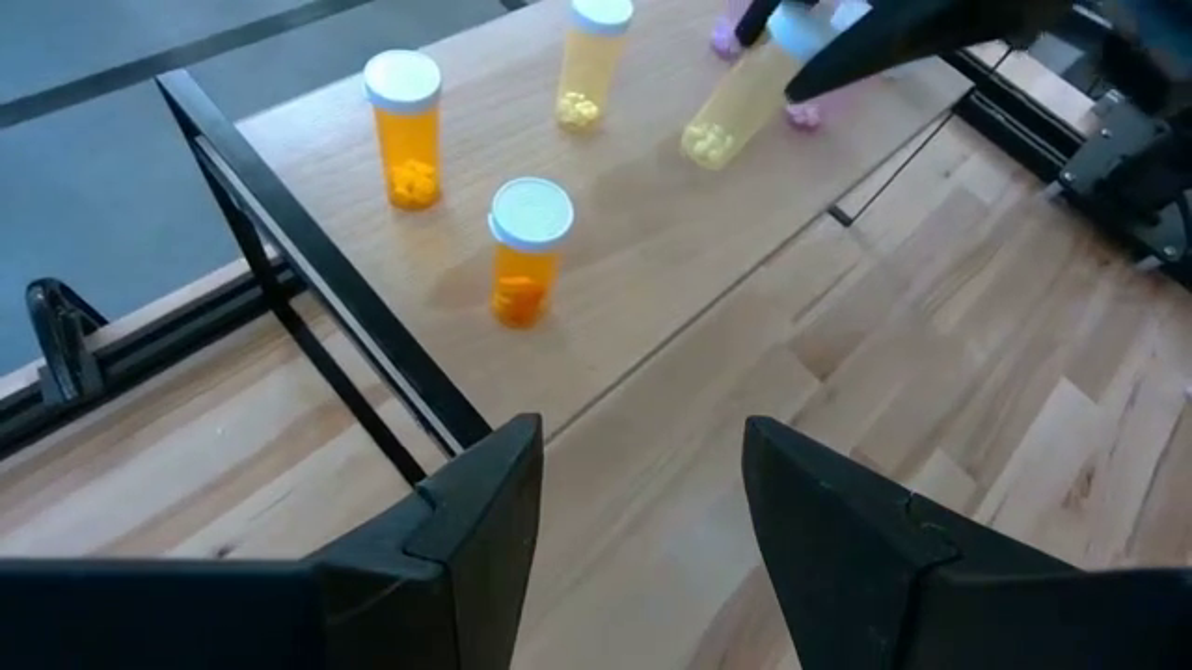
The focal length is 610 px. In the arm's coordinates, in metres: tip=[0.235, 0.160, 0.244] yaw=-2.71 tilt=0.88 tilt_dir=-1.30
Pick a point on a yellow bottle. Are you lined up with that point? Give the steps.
Yellow bottle: pixel (732, 108)
Going straight down, the gripper lands at: (530, 602)
Gap right in the picture ≈ 0.067 m
Gap up in the picture ≈ 0.193 m
Picture right, in the arm's axes = (cos(yaw), sin(yaw)) = (cos(-2.71), sin(-2.71)) = (-0.908, -0.418)
Picture up, in the arm's axes = (-sin(yaw), cos(yaw)) = (0.418, -0.908)
Move = gap right × picture right + gap up × picture up = 0.067 × (-0.908, -0.418) + 0.193 × (0.418, -0.908) = (0.020, -0.203) m
Target = tip + move = (0.235, 0.160) + (0.020, -0.203) = (0.255, -0.043) m
Distance to move = √(0.020² + (-0.203)²) = 0.204 m
Lined up (within 0.02 m)? 0.204 ≥ 0.02, so no
